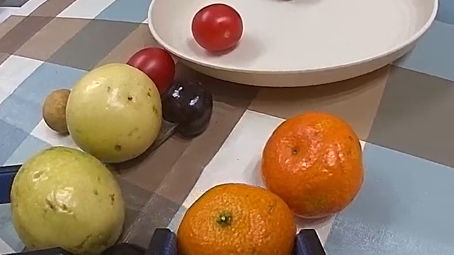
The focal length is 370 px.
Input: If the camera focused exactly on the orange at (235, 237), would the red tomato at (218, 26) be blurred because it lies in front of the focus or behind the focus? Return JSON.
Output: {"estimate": "behind the focus"}
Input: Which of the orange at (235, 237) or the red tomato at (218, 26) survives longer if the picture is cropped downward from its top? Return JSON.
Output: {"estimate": "the orange"}
